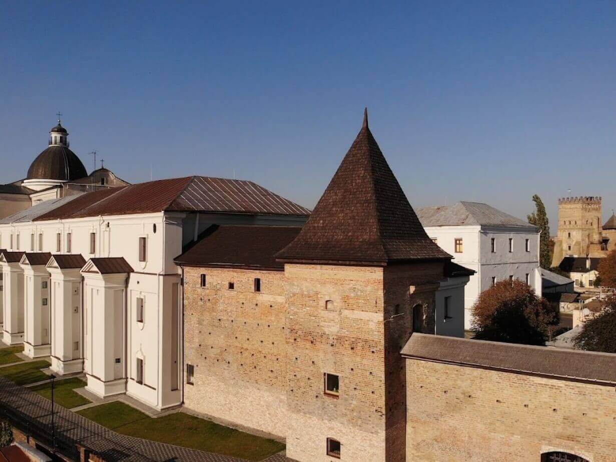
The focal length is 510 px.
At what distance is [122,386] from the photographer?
988 inches

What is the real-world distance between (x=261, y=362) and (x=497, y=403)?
30.8 ft

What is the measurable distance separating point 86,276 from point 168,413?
8.56m

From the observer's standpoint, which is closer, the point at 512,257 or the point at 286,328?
the point at 286,328

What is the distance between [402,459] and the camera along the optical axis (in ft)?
51.5

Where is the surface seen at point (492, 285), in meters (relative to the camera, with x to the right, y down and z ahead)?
(14.74, 4.35, 40.38)

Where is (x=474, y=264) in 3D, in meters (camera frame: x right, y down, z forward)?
(13.05, 2.59, 39.72)

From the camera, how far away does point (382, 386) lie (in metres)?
15.1

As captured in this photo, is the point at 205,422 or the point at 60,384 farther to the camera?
the point at 60,384

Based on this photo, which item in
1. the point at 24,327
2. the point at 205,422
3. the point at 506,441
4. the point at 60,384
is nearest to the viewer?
the point at 506,441

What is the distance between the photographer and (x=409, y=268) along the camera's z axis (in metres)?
16.3

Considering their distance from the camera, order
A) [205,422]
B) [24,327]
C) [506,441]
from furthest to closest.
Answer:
[24,327]
[205,422]
[506,441]

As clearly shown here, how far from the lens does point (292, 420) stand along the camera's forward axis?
56.4ft

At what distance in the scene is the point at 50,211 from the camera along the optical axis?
3709cm

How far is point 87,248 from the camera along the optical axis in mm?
29219

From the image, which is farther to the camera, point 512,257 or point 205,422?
point 512,257

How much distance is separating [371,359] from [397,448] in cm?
286

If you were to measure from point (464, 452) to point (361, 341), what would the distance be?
14.0 ft

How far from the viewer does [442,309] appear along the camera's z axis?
2308 cm

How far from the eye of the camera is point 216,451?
1844 centimetres

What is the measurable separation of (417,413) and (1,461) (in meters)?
13.5

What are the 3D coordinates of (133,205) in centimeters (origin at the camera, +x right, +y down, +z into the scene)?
(-907, -130, 2628)

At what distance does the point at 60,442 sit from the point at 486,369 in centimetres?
1597
